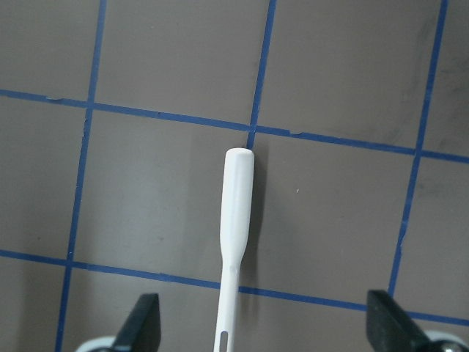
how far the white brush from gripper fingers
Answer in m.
0.29
